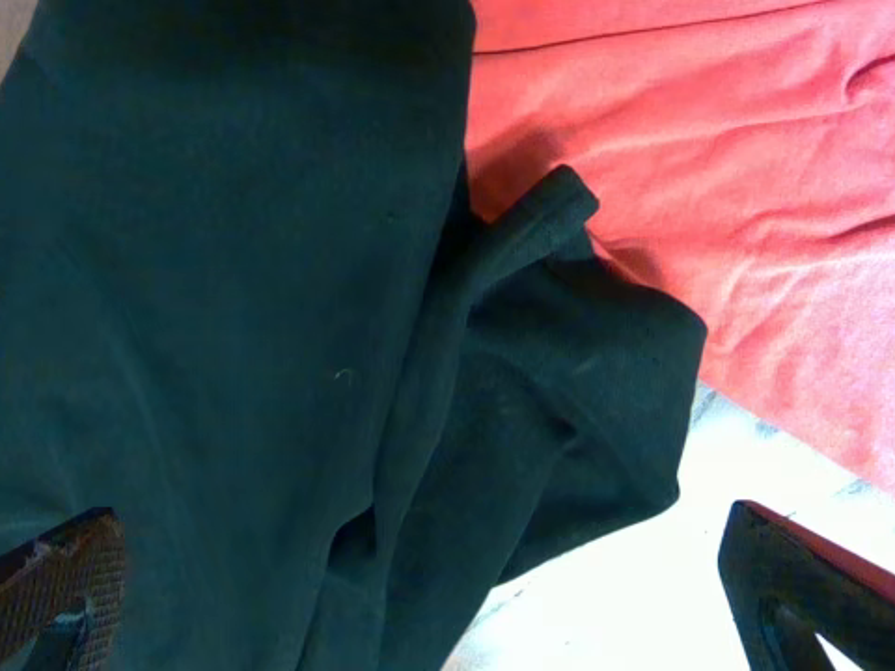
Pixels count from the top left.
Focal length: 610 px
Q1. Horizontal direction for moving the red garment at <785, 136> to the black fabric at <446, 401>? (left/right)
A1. Left.

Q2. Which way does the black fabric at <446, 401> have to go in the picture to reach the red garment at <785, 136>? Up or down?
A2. Up.

